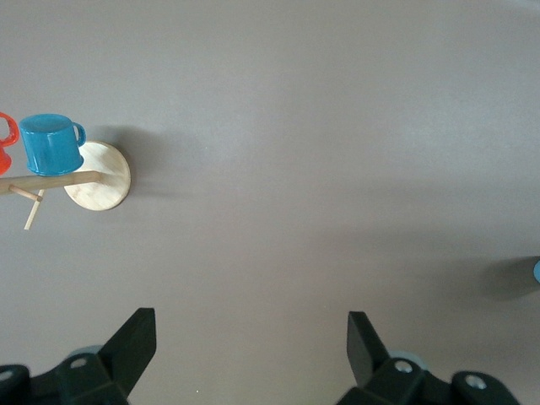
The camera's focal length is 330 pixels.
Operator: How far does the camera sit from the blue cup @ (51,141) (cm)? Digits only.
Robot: 46.0
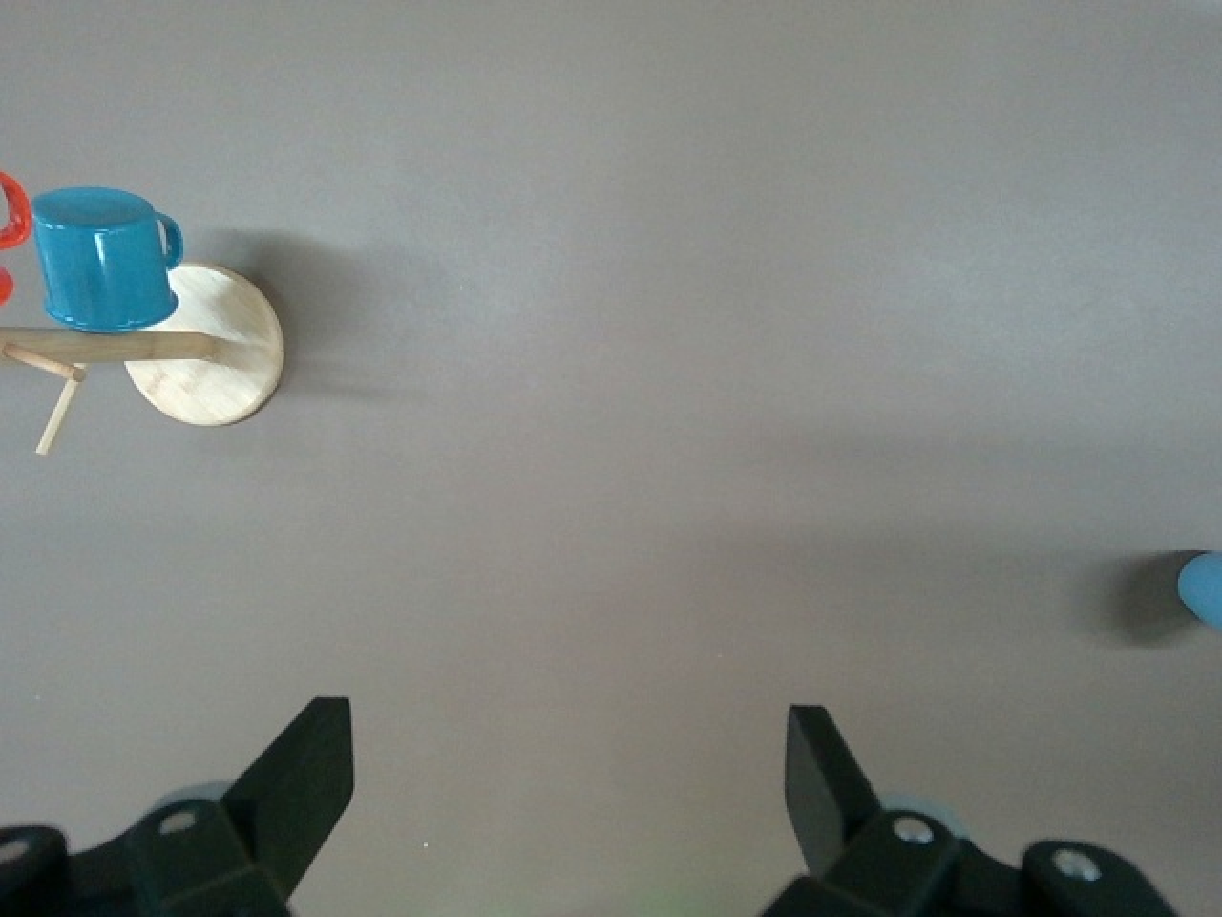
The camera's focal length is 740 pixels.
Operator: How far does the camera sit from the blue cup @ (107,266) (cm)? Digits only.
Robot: 45.2
